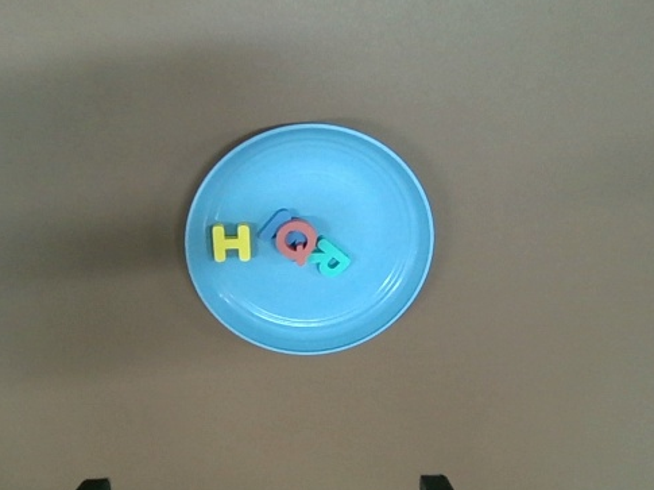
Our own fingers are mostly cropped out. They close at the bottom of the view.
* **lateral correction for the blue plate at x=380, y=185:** Right.
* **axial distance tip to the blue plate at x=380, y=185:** 26.3 cm.
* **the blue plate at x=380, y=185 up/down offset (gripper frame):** Up by 11.5 cm.
